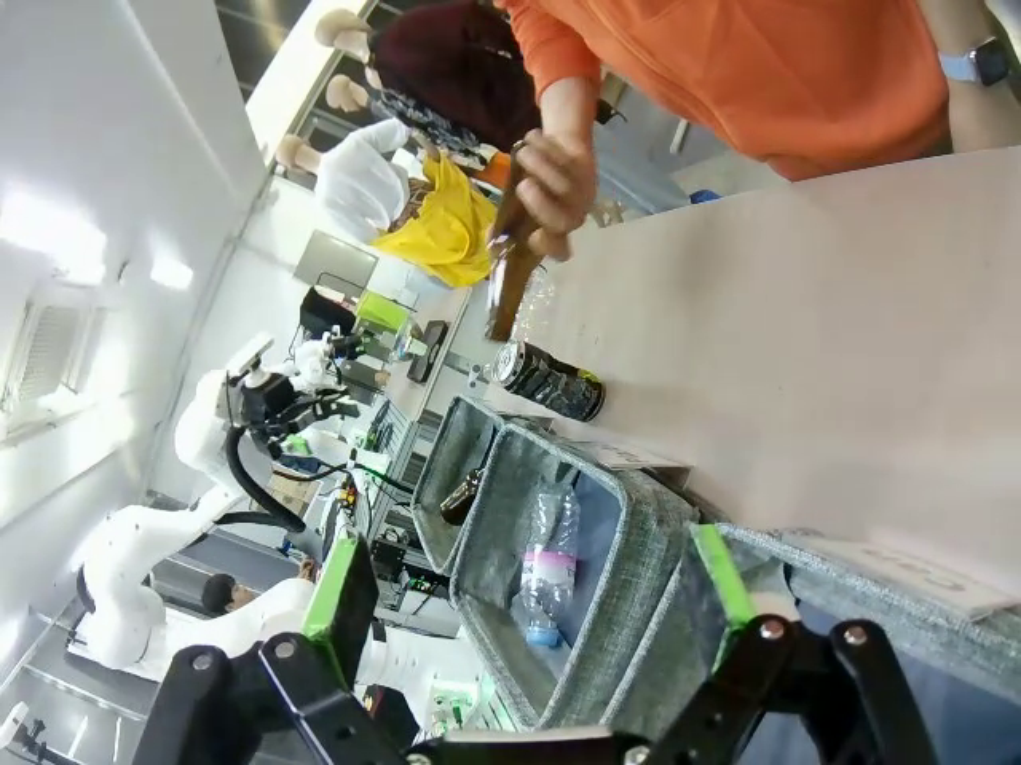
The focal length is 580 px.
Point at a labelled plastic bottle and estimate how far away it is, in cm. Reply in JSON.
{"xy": [551, 557], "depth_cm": 56.7}
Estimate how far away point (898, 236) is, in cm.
35.7
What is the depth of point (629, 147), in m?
2.023
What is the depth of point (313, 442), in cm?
224.8
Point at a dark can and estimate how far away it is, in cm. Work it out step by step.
Pixel: (527, 370)
Edges: (496, 356), (600, 405)
Span in the image = √((600 − 496)² + (405 − 356)²) = 115 px
True span ≈ 13.6 cm
Depth = focal length × true span ÷ span in the image = 580 × 13.6 ÷ 115 = 68.6 cm
